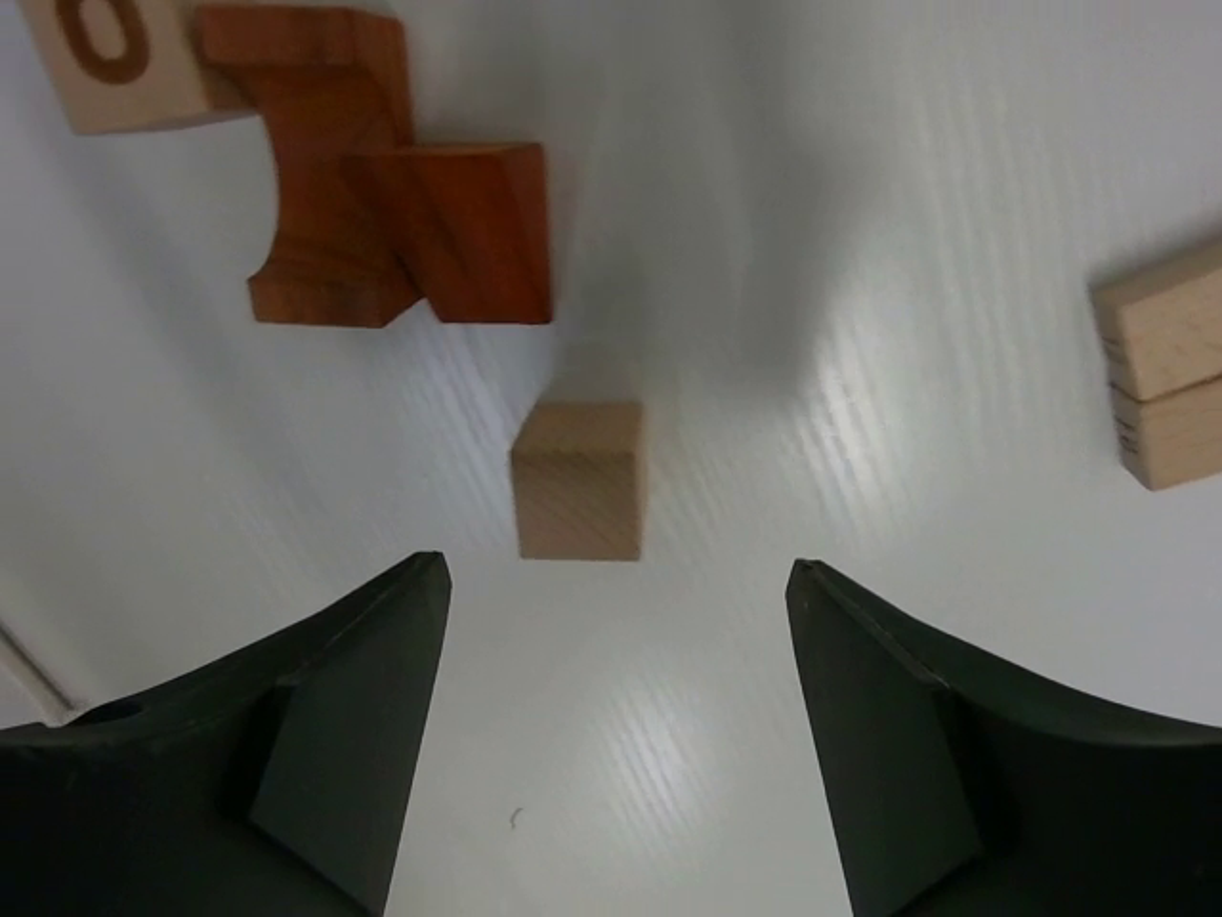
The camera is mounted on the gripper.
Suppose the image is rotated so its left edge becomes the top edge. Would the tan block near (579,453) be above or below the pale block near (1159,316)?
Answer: above
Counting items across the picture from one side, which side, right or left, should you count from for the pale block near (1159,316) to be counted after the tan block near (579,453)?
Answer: left
